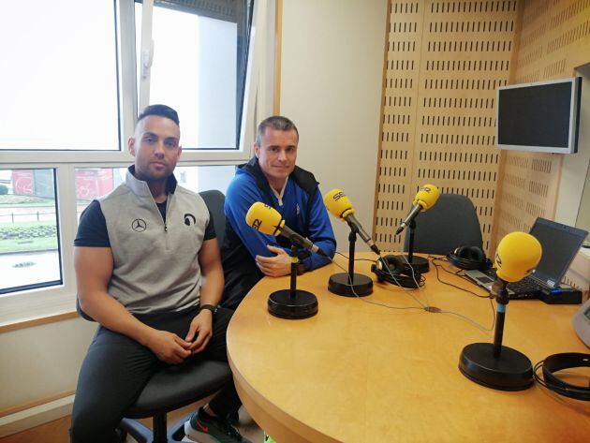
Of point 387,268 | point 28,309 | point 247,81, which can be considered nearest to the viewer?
point 387,268

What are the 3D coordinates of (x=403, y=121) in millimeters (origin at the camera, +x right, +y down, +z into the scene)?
(773, -716, 3166)

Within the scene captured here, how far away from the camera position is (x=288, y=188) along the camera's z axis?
7.27 ft

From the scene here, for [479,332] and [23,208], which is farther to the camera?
[23,208]

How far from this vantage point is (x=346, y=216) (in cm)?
169

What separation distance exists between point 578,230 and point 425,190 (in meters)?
0.57

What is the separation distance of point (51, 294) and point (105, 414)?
3.94 ft

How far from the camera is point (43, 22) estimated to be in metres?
2.22

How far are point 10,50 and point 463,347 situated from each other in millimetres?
2393

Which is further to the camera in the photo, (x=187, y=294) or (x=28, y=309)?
(x=28, y=309)

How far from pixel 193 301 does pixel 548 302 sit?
1402mm

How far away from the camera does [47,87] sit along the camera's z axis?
2.30m

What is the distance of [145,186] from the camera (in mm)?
1792

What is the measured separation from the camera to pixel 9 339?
84.6 inches

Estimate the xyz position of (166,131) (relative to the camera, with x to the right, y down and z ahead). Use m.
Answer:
(-0.54, -0.38, 1.87)

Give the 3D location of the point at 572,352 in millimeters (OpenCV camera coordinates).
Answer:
(773, 365, 1234)

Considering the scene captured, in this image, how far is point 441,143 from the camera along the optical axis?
313 cm

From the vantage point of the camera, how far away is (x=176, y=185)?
1.96 m

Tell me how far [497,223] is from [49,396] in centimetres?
296

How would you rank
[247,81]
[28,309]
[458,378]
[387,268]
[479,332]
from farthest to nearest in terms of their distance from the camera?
[247,81] → [28,309] → [387,268] → [479,332] → [458,378]

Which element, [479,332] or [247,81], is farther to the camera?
[247,81]

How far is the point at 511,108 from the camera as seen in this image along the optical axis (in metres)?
2.54

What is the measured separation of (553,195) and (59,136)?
2652 millimetres
